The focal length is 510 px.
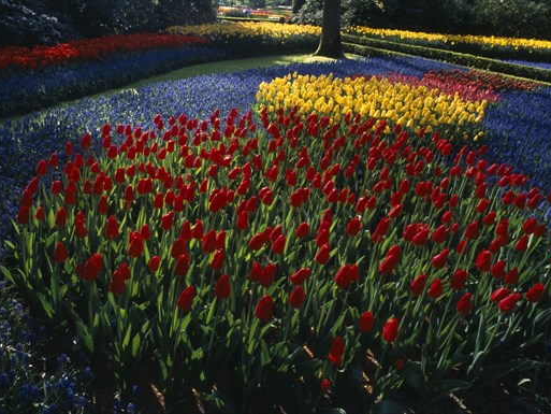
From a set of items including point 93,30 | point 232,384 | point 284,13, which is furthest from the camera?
point 284,13

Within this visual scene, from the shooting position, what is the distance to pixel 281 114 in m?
6.51

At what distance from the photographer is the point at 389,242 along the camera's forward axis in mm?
3962

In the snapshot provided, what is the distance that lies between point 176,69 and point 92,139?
384 inches

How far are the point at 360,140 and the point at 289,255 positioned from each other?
7.22 ft

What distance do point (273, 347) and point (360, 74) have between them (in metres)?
11.1

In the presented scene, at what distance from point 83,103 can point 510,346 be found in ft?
23.7

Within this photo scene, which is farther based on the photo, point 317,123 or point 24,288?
point 317,123

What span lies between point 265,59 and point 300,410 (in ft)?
57.8

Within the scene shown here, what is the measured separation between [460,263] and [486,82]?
1220cm

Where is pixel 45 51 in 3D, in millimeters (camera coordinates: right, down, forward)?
(-5254, -3560, 11597)

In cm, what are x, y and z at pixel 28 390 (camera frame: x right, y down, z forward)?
(-113, 84, 233)

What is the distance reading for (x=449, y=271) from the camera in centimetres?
408

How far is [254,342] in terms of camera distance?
271cm

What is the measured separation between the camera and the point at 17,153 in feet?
17.7

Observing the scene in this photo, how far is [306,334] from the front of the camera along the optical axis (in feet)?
10.5

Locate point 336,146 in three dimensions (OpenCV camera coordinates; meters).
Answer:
(0.64, -0.63, 5.38)

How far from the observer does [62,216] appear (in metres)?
3.08

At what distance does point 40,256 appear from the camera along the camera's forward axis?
3419 millimetres

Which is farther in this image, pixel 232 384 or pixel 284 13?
pixel 284 13

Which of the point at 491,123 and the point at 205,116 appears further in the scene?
the point at 491,123

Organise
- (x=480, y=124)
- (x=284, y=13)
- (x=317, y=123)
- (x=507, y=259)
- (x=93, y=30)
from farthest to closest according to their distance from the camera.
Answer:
(x=284, y=13), (x=93, y=30), (x=480, y=124), (x=317, y=123), (x=507, y=259)

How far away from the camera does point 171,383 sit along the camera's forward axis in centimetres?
264
